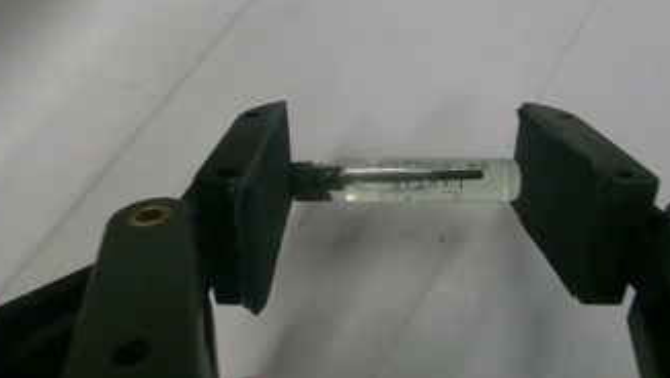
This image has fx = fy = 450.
Q1. Which sits in front relative to the camera, the point at [315, 266] or the point at [605, 196]?
A1. point at [605, 196]

Q2. Quick one: depth of the point at [506, 103] in centimeters? No need to be exact. Digits only.
A2. 13

Q3. How far does the point at [560, 229] lie from the point of view of this shot in centimeters? No need to be exact. Digits only.
A3. 9

Q4. quick q: the point at [25, 372] under 10 cm from the cam? (Y/N)
A4. Y

Q5. Checking: how far is the point at [568, 229] from my camera right now in centimeters? No need to be exact. Digits only.
A5. 8

Q6. Please determine how far apart the point at [315, 266] and the point at [560, 229] are. I need it in centimeters. No need to be exact. Digits only.
A6. 6

